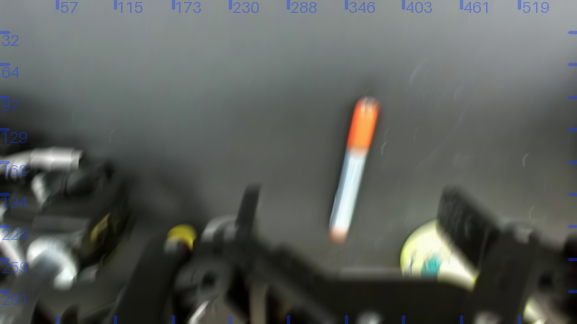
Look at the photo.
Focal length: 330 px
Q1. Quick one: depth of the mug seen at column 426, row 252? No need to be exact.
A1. 30 cm

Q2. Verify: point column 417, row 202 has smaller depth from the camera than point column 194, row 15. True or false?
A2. false

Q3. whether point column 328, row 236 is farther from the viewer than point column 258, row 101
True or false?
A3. true

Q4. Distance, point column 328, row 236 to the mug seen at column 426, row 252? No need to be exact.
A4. 9 cm

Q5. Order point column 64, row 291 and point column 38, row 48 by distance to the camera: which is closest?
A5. point column 38, row 48

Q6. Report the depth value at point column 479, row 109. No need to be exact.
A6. 27 cm

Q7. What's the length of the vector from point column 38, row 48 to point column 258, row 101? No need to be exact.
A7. 18 cm

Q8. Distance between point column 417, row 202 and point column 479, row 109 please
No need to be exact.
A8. 10 cm

